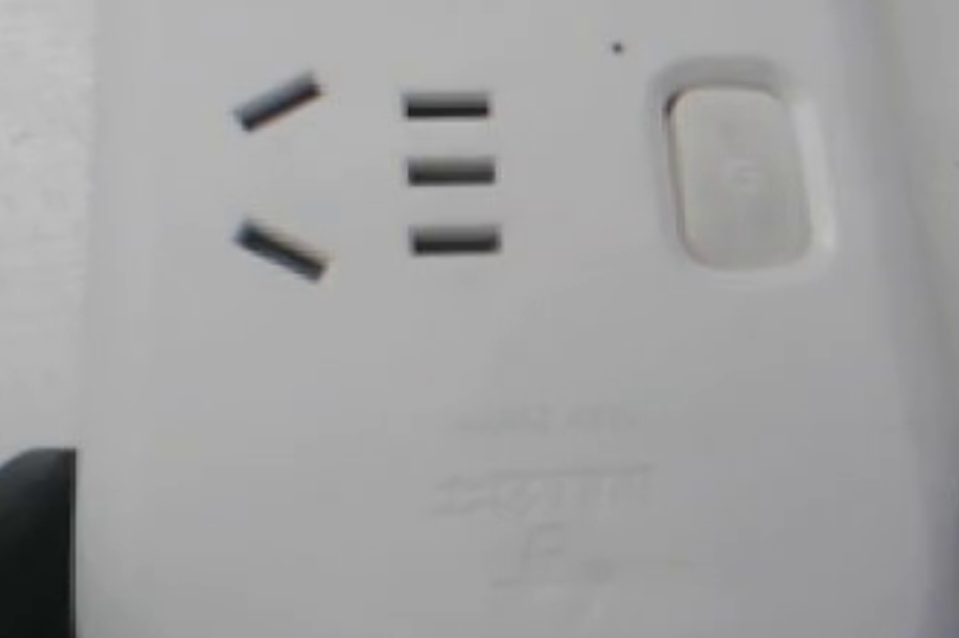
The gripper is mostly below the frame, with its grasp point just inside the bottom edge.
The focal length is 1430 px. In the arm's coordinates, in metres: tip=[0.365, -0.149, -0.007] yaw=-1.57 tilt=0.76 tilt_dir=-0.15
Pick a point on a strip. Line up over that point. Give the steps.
Strip: pixel (502, 324)
Where the gripper would land: (542, 611)
Error right in the picture ≈ -0.005 m
Error up in the picture ≈ 0.022 m
Picture right, in the arm's axes = (cos(yaw), sin(yaw)) = (cos(-1.57), sin(-1.57)) = (0.001, -1.000)
Picture up, in the arm's axes = (-sin(yaw), cos(yaw)) = (1.000, 0.001)
Move = error right × picture right + error up × picture up = -0.005 × (0.001, -1.000) + 0.022 × (1.000, 0.001) = (0.022, 0.005) m
Goal = tip + move = (0.365, -0.149) + (0.022, 0.005) = (0.387, -0.144) m
Length of the move = √(0.022² + 0.005²) = 0.023 m
Lined up to begin with (within 0.02 m)? 0.023 ≥ 0.02, so no
